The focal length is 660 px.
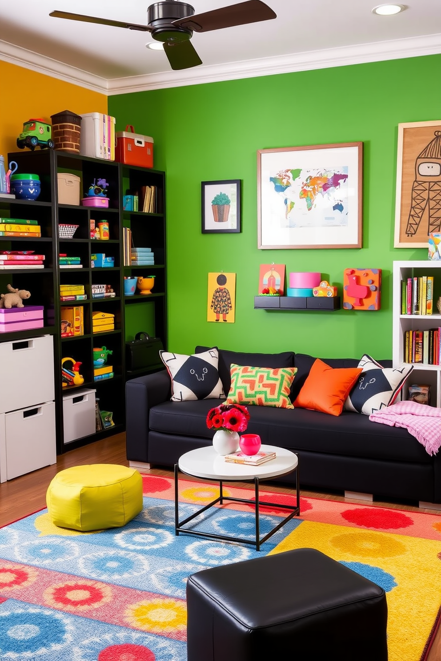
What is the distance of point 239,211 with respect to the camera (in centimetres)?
522

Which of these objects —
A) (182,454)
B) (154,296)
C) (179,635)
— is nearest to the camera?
(179,635)

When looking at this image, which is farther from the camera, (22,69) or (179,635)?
(22,69)

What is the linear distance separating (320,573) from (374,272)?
9.55 feet

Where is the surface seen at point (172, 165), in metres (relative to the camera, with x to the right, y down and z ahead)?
(-0.40, -1.38, 5.51)

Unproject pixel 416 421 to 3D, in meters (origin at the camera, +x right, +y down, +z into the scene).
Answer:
(1.09, 0.51, 3.65)

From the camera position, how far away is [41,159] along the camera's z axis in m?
4.54

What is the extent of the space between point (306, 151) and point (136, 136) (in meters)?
1.40

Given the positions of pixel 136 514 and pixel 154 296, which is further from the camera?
pixel 154 296

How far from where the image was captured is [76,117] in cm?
475

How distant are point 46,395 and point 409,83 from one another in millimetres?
3290

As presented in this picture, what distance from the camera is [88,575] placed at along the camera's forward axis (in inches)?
113

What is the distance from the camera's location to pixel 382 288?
4.76 m

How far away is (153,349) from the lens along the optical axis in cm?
554

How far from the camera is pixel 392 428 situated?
3.71m

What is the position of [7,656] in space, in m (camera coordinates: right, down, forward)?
(-0.74, 1.14, 2.30)

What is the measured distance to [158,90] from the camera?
17.9ft

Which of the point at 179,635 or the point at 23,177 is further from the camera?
the point at 23,177

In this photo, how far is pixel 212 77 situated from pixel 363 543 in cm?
372

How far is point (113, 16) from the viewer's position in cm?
412

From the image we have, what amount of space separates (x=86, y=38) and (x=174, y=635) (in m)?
3.78

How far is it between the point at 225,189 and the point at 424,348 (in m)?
2.06

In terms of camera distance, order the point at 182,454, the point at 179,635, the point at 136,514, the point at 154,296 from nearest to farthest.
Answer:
the point at 179,635, the point at 136,514, the point at 182,454, the point at 154,296
